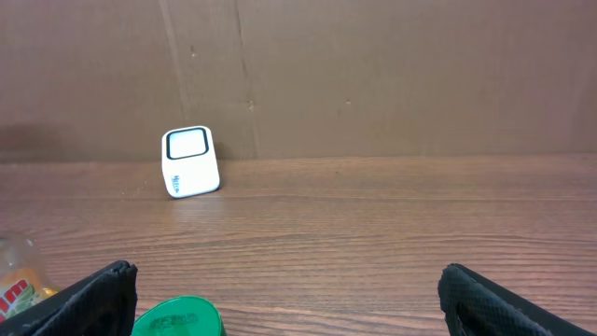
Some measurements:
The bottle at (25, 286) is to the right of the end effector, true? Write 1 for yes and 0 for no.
0
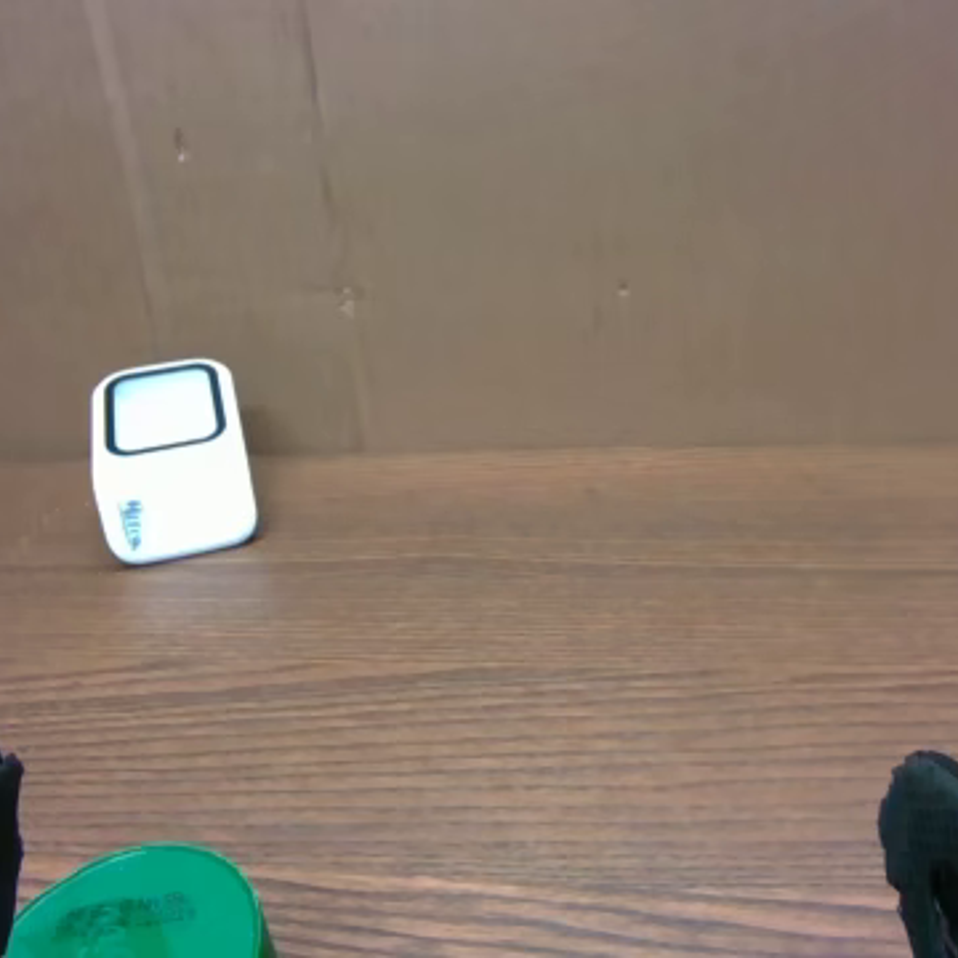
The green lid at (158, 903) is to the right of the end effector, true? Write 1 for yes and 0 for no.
0
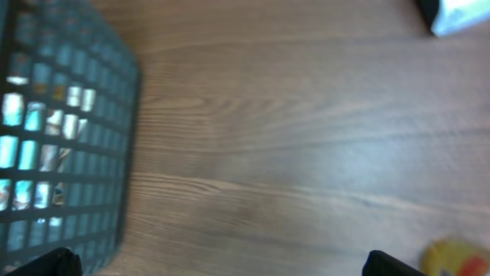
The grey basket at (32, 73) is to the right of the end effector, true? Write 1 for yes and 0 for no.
0
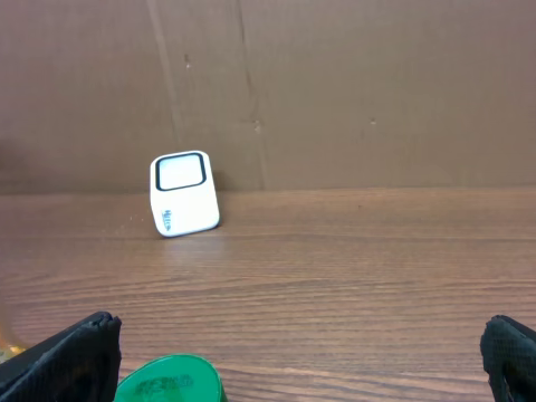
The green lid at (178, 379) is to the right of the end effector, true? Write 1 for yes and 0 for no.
0
